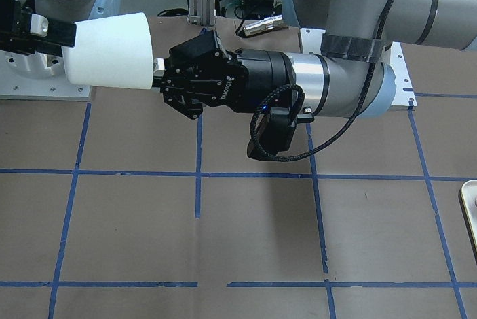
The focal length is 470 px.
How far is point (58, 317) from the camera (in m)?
0.81
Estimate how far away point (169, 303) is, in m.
0.83
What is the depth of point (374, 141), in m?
1.04
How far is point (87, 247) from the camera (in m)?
0.88
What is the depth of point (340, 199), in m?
0.95
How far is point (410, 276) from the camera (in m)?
0.88
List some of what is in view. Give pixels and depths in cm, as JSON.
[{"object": "silver cylinder connector", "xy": [270, 23], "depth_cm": 118.7}]
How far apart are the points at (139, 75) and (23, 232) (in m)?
0.53
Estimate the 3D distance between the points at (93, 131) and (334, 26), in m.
0.61
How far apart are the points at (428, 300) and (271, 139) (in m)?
0.51
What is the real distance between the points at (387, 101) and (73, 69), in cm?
38.2
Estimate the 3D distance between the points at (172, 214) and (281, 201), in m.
0.22
